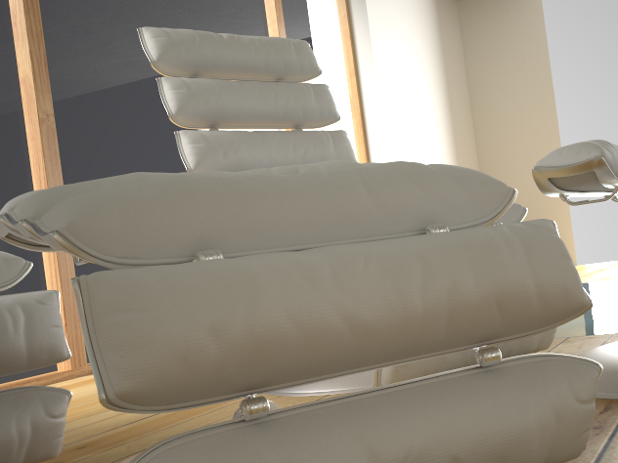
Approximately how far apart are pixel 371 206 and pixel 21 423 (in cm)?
76

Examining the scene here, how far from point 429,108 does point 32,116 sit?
392cm

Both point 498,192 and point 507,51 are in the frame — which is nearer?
point 498,192

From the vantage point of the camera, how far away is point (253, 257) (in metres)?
0.83

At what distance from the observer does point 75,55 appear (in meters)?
3.44

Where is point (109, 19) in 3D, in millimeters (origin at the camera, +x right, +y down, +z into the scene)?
(-810, -866, 3646)

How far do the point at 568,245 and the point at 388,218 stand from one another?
655 cm

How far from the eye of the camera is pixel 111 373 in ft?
2.42

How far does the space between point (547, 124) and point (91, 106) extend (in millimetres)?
4764

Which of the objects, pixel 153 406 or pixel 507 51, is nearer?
pixel 153 406

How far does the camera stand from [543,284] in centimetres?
93

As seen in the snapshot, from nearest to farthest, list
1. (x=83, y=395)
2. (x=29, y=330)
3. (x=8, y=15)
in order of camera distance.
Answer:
(x=29, y=330), (x=83, y=395), (x=8, y=15)

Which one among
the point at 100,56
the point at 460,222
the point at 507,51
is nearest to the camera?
the point at 460,222

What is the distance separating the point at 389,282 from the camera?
0.85 m

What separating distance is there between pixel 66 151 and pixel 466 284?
2678 mm

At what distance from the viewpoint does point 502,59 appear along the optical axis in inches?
293

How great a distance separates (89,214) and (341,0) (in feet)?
16.9

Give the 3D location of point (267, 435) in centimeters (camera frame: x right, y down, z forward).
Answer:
(-4, 19, 80)

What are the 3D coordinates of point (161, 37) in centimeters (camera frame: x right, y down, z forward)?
(-38, -51, 233)

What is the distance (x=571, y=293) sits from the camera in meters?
0.95

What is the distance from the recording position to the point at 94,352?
75 cm

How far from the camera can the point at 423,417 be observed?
859 millimetres

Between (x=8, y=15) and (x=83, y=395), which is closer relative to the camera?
(x=83, y=395)
